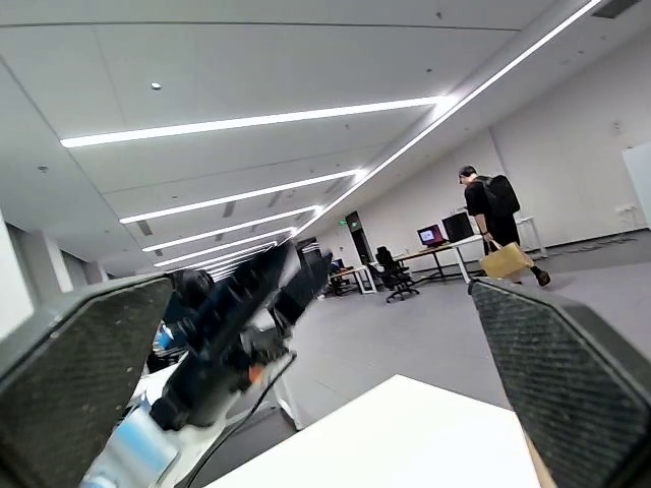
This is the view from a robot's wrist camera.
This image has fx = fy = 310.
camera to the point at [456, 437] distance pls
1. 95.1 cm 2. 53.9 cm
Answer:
2
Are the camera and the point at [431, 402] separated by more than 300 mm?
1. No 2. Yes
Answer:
2
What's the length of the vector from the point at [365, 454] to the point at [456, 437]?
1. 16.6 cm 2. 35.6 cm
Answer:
1
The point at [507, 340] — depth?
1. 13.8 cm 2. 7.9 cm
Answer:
2
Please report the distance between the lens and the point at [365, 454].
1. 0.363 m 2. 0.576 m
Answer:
2
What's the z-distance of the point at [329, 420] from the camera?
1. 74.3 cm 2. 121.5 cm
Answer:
1
